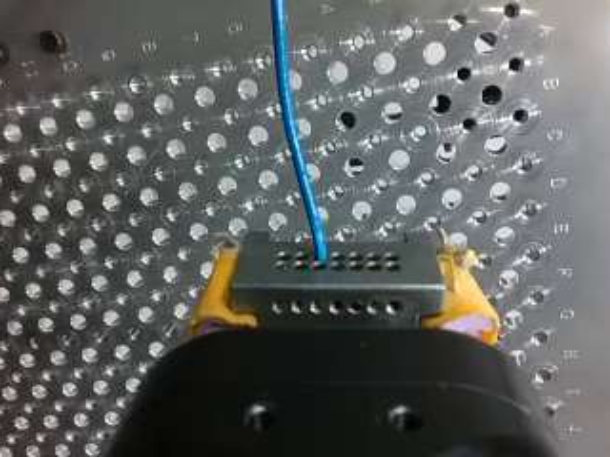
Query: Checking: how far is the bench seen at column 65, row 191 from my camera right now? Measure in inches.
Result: 11.5 inches
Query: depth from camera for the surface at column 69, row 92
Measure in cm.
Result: 27.4 centimetres
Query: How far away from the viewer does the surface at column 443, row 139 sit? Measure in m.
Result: 0.262 metres
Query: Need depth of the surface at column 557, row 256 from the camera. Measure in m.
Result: 0.266 metres
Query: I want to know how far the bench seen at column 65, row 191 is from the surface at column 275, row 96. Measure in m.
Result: 0.117 metres
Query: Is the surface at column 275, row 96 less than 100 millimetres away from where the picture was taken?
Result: no
